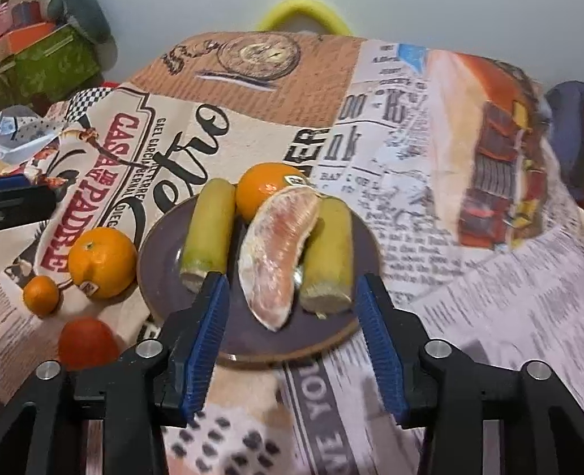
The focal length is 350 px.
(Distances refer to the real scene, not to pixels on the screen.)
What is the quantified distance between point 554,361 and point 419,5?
47.50 inches

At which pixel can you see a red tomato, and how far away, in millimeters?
[89,340], 209 millimeters

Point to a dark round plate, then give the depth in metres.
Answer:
(164, 259), 0.278 metres

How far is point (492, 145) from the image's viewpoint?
352mm

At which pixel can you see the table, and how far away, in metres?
[499, 275], 0.258 metres

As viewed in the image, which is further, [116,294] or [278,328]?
[116,294]

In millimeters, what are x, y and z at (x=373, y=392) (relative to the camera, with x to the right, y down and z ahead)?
(55, 107, 218)

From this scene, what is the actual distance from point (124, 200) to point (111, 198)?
0.02 meters

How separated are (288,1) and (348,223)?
1121mm

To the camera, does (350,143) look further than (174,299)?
Yes

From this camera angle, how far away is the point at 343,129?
1.301 ft

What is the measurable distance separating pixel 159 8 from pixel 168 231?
1.33 meters

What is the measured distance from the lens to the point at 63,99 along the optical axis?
1.21 m

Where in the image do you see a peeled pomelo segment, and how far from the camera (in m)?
(280, 253), 0.254 m

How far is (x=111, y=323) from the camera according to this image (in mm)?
257

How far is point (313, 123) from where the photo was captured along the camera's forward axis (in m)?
0.42

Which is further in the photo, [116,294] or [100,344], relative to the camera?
[116,294]

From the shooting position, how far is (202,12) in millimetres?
1142

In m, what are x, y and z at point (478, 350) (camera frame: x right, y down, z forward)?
(0.135, 0.086, 0.221)

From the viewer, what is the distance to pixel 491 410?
0.210 ft

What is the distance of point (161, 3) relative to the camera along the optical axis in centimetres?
112.7
